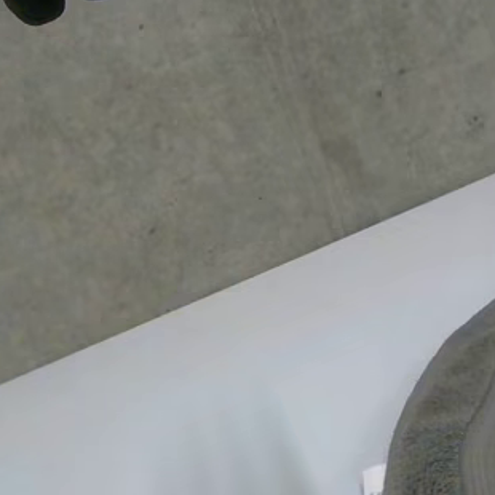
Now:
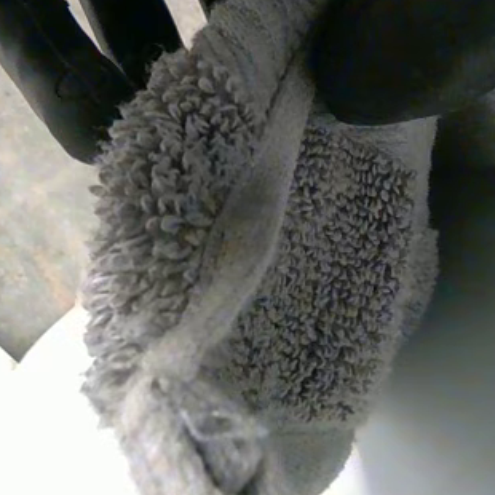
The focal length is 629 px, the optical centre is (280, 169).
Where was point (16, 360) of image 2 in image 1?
out of view
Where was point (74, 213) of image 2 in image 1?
out of view
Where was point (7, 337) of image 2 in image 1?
out of view
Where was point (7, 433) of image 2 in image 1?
out of view
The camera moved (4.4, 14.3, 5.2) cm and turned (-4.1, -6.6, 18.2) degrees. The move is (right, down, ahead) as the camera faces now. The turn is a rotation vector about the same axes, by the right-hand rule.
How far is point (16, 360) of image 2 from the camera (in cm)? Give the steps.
Match in image 1: out of view, so can't triangulate
Depth ~ 70.0 cm
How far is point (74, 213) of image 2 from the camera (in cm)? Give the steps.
Match in image 1: out of view, so can't triangulate
Depth ~ 68.7 cm
